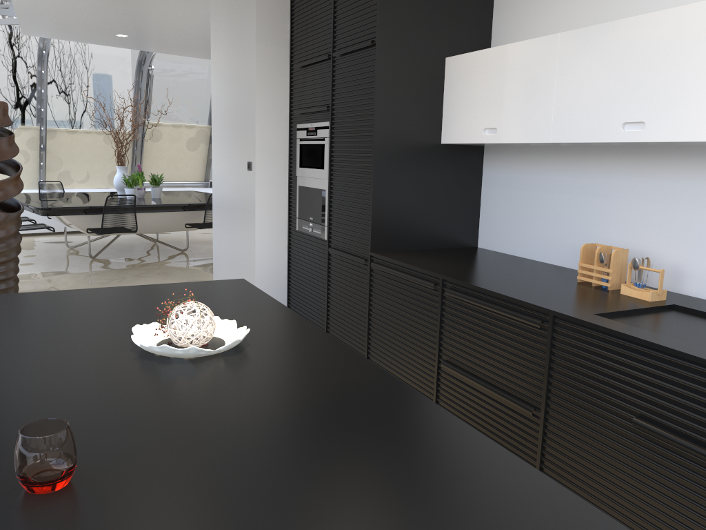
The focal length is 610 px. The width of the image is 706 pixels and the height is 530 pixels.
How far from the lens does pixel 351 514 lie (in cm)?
99

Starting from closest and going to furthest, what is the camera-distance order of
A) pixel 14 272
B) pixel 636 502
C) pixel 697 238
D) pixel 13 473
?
1. pixel 13 473
2. pixel 636 502
3. pixel 697 238
4. pixel 14 272

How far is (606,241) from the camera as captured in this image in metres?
3.15

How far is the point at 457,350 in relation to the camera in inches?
118

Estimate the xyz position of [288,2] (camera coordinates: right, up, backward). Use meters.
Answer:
(-0.49, 2.00, -4.67)

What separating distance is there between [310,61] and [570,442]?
3.13m

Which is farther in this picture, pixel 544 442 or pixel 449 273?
pixel 449 273

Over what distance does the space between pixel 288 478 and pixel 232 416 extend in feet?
0.98

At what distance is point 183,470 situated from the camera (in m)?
1.11

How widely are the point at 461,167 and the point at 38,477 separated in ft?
10.8

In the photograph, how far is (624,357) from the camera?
83.5 inches

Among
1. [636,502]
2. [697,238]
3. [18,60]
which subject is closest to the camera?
[636,502]

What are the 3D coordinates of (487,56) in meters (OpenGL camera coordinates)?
(0.74, 1.15, -3.38)

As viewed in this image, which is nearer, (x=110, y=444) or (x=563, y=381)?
(x=110, y=444)

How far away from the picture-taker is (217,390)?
149 cm

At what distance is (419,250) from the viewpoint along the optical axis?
152 inches

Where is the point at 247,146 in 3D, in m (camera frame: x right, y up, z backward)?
(-0.85, 0.95, -4.92)

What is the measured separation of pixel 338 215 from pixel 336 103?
74cm

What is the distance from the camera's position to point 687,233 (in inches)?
108

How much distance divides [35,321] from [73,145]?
9313 mm

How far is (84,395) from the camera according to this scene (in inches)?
56.7

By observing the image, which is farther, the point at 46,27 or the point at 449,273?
the point at 46,27

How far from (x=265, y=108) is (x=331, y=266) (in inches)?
55.4
